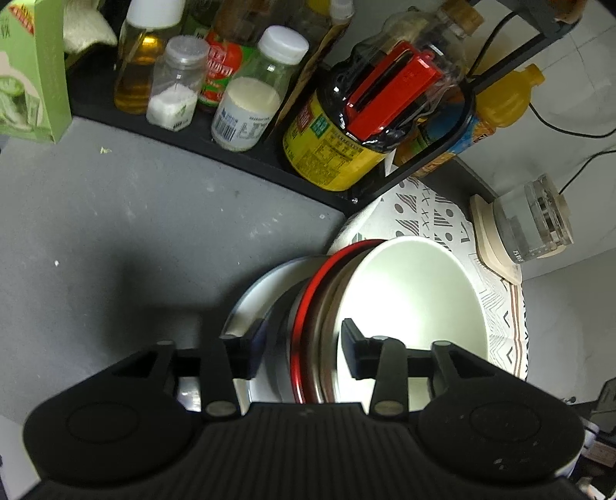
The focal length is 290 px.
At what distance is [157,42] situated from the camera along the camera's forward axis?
0.167 metres

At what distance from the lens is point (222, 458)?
4.2 centimetres

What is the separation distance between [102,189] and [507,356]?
694 mm

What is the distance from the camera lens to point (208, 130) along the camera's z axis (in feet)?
0.874

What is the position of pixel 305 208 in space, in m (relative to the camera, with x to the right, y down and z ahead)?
(0.000, -0.050, 0.312)

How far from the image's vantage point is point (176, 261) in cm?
22.6

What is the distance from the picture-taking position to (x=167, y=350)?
0.085 meters

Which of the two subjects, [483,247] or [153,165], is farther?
[483,247]

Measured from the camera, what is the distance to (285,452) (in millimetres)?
46

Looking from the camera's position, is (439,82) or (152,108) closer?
(439,82)

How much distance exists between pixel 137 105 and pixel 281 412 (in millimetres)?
294

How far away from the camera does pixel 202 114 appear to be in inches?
10.53

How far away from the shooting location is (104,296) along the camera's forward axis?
18.7cm

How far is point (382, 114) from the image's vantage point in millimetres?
204

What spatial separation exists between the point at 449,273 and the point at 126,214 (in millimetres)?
264

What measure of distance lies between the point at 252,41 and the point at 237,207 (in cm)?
15.9

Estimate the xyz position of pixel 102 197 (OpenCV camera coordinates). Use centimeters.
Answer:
(-17.8, -5.0, 20.5)

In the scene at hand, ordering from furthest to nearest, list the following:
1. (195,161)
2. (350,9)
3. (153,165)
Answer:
(195,161) → (153,165) → (350,9)

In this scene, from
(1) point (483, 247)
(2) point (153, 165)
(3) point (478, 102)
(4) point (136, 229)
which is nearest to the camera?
(4) point (136, 229)

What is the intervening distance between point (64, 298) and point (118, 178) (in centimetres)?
11.7

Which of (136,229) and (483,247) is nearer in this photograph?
(136,229)

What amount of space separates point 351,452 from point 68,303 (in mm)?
231

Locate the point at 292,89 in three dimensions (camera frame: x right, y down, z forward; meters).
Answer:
(-0.012, -0.155, 0.239)
